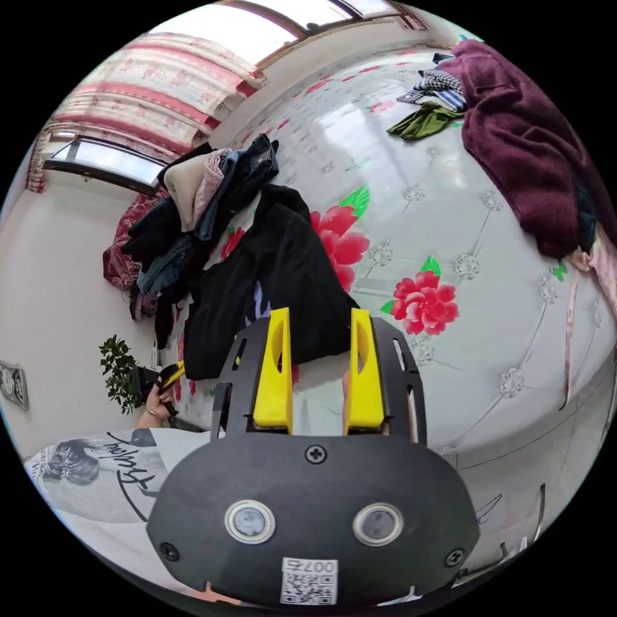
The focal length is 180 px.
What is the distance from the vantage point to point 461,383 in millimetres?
173

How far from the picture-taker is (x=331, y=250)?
332mm

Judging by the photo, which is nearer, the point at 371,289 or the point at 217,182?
the point at 371,289

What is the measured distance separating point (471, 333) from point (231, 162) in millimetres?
842

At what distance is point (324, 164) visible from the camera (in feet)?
1.310

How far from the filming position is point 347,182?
0.339m

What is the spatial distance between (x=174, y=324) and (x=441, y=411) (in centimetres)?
139.4

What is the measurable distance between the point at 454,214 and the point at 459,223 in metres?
0.018

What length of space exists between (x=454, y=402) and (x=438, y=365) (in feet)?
0.186

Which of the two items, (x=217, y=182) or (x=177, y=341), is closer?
(x=217, y=182)

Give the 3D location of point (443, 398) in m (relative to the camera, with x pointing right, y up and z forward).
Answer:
(0.175, -0.109, 0.183)

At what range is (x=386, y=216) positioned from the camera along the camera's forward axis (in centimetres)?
27.2

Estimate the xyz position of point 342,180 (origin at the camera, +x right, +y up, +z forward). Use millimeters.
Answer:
(75, 312, 349)

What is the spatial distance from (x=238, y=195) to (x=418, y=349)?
0.780 meters

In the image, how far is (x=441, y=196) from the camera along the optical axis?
0.701ft

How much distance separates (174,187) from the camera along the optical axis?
1.792 feet

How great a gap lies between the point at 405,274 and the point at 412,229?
0.258 feet

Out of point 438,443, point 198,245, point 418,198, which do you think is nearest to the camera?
point 438,443

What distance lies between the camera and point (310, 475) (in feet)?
0.128

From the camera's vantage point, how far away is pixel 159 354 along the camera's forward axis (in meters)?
1.310

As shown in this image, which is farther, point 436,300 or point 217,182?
point 217,182

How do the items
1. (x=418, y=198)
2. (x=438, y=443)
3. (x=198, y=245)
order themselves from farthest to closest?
(x=198, y=245), (x=418, y=198), (x=438, y=443)

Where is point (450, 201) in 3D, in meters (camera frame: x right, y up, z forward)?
(0.228, 0.183, 0.203)
